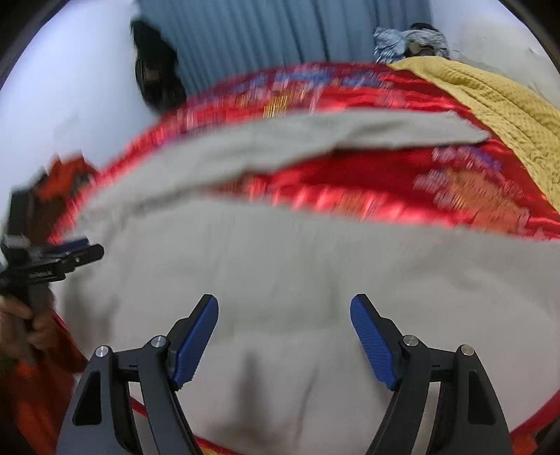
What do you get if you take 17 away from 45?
Taking 17 away from 45 leaves 28.

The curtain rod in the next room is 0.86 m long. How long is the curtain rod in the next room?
The curtain rod in the next room is 0.86 m long.

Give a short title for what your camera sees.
Grey cloth on a red patterned cover

whats closer to the camera the point near (280,252) or the spot at pixel (149,95)
Return JSON.
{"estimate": "point near (280,252)"}

Estimate the camera's range to the spot at pixel (165,349). In centimetres, please. Return JSON.
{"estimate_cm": 6}

What's the distance from my viewpoint to the spot at pixel (348,369)? In centimetres, please. Return JSON.
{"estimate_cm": 11}

Pick the nearer of the spot at pixel (188,90) and the spot at pixel (378,262). Return JSON.
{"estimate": "spot at pixel (378,262)"}

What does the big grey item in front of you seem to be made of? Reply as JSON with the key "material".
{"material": "fabric"}

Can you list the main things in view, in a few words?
grey cloth, red patterned cover, yellow cloth, patterned bundle, curtain, black gripper fingers

